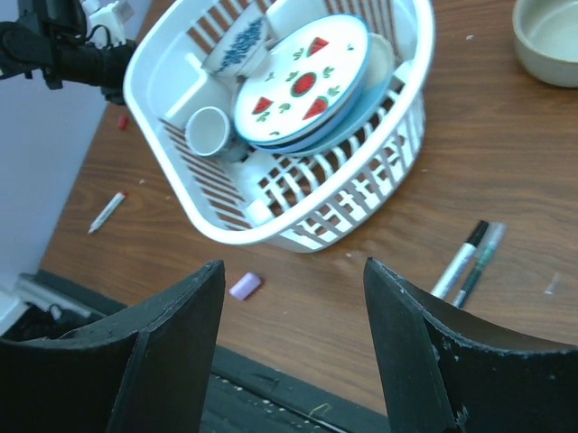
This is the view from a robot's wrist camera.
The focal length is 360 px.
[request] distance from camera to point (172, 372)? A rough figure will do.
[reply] About 9 centimetres
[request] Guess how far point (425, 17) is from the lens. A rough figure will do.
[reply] About 31 centimetres
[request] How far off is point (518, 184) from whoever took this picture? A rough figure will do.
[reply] About 38 centimetres
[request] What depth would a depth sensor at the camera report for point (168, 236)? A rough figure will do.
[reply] About 60 centimetres
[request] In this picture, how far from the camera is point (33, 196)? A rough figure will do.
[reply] About 74 centimetres
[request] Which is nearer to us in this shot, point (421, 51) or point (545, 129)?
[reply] Point (421, 51)
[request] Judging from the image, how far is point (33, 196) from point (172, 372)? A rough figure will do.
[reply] About 84 centimetres
